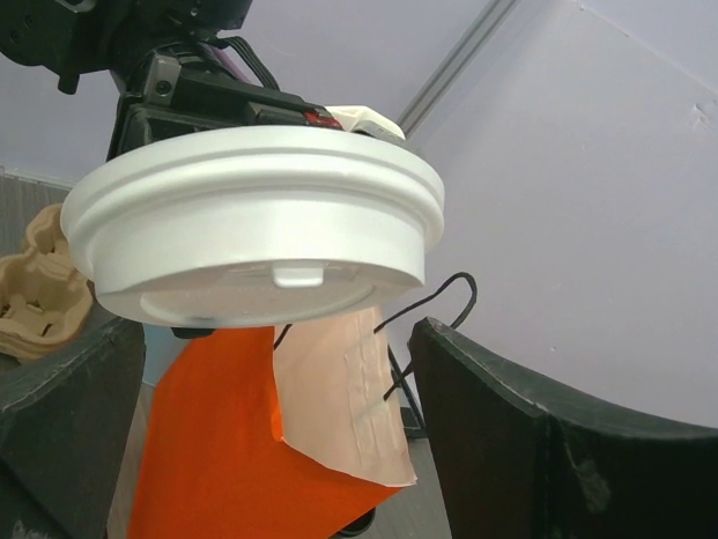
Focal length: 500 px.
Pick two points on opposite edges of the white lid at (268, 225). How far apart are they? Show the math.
Actual size: about 8.1 cm
Edge pixels: (70, 240), (442, 212)
Size in the image = sqrt((442 - 70)^2 + (240 - 212)^2) = 373 px
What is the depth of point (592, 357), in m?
0.67
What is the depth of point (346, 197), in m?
0.10
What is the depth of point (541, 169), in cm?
75.2
